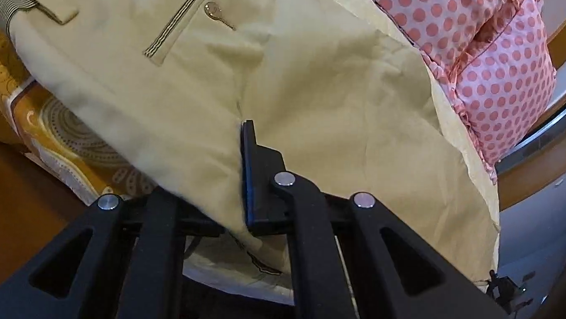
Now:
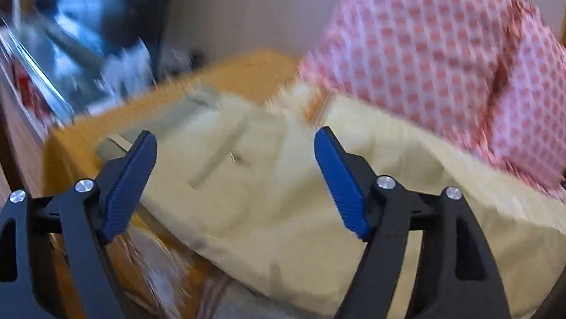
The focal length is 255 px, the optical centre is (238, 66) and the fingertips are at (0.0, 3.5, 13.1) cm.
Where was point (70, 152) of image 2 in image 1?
out of view
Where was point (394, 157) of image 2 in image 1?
[395, 61]
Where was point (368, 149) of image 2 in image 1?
[370, 39]
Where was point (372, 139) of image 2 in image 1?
[372, 28]
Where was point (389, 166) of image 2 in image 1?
[389, 70]
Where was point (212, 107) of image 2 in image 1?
out of view
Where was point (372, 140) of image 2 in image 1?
[373, 30]
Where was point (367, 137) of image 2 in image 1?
[368, 24]
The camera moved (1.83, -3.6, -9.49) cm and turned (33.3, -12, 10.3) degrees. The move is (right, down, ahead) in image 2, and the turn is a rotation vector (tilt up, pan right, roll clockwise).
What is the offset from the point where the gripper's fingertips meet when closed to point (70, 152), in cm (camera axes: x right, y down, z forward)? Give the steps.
In image 1: out of view, so can't triangulate
Depth ≈ 20.0 cm
Right of the camera ≈ -16.5 cm
Down from the camera ≈ 8.5 cm
From the fingertips = (right, down, depth) − fingertips = (-16.5, 8.5, 20.0) − (0.0, 3.5, 13.1) = (-16.5, 5.0, 6.9) cm
Would closing now pinch that exact spot? no
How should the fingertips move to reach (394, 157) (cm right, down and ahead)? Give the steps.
In image 1: (395, 61)
Lens distortion: too large to triangulate
Depth ≈ 27.1 cm
Right of the camera ≈ 20.3 cm
Down from the camera ≈ 11.9 cm
From the fingertips = (right, down, depth) − fingertips = (20.3, 11.9, 27.1) − (0.0, 3.5, 13.1) = (20.3, 8.4, 14.0) cm
Would closing now pinch that exact spot? no
